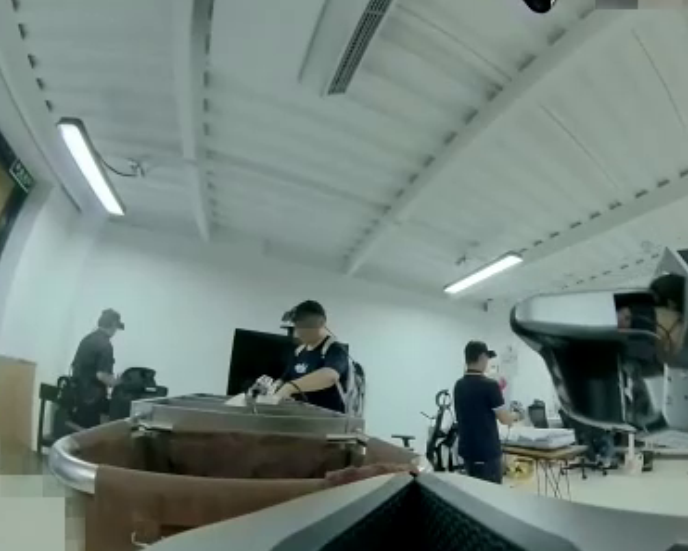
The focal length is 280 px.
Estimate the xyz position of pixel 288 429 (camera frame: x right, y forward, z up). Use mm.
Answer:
(-116, 484, -281)

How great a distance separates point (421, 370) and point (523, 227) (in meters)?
2.216

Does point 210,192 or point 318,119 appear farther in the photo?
point 210,192

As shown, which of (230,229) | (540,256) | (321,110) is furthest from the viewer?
(230,229)

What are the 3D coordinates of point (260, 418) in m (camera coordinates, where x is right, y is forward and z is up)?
(-0.170, 0.497, -0.262)

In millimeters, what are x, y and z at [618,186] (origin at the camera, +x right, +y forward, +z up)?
(2331, 1749, 952)

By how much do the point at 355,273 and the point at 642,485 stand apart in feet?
14.436

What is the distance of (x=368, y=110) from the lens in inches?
73.41

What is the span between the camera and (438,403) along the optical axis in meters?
2.268

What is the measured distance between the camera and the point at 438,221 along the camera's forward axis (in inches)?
111.66

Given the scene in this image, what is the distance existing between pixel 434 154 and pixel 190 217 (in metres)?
2.670

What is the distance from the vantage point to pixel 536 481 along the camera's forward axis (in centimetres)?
188.5

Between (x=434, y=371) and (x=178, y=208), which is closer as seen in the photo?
(x=178, y=208)

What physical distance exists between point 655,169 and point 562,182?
85.8 centimetres

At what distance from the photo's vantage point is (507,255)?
2.658 metres

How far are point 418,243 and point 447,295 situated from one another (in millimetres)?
1303

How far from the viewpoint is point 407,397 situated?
327.6cm

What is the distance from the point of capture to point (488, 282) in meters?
3.756

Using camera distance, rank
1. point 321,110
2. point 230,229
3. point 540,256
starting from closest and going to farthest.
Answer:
point 321,110 → point 540,256 → point 230,229

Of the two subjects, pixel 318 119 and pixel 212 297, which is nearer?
pixel 318 119

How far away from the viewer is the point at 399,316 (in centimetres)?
373.7

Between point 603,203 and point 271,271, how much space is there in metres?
3.700

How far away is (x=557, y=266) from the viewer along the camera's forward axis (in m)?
3.010
